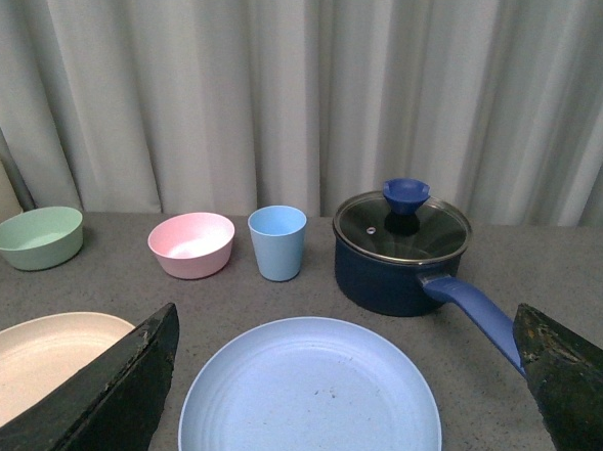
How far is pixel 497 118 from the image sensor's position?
65.8 centimetres

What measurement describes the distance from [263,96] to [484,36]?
0.331 m

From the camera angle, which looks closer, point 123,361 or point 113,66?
point 123,361

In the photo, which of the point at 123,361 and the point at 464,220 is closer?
the point at 123,361

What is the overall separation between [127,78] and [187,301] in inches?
13.47

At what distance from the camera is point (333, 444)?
0.358 meters

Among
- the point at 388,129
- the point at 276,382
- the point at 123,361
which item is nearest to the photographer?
the point at 123,361

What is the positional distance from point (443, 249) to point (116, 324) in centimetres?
38.1

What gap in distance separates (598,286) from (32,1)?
34.67 inches

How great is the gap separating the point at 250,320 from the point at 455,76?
0.466 m

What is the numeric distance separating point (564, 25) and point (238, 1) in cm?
44.9

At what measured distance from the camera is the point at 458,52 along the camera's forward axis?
594 mm

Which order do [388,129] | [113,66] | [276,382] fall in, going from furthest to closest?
[388,129], [113,66], [276,382]

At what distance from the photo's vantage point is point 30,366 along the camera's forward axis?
42.7cm

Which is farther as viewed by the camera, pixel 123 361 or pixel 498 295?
pixel 498 295

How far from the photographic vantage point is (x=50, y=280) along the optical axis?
56.7cm

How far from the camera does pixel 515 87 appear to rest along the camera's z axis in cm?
62.7

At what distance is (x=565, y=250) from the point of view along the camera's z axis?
64.1cm

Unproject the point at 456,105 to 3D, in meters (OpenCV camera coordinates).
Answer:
(0.240, -0.186, 0.629)

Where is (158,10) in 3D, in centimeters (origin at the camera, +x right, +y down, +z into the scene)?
(-19.8, -29.7, 55.7)

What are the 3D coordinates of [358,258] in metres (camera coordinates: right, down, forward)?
(0.067, 0.039, 0.481)

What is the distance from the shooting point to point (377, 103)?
2.089ft

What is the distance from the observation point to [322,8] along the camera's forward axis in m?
0.576
